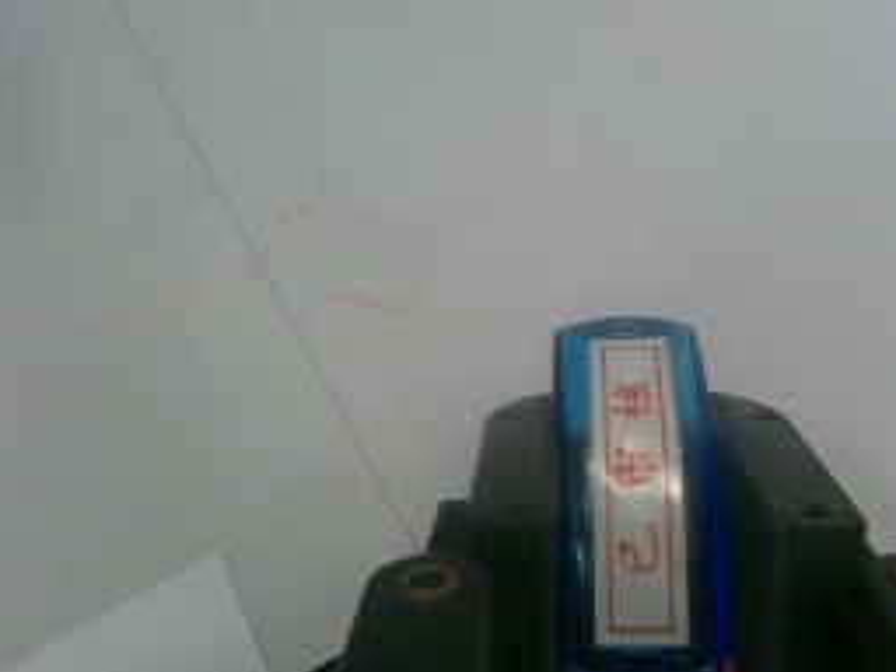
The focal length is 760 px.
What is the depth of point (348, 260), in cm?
18.8
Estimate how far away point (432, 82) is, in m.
0.213
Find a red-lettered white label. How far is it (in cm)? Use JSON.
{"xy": [631, 397], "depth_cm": 9.3}
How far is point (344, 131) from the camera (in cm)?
20.7
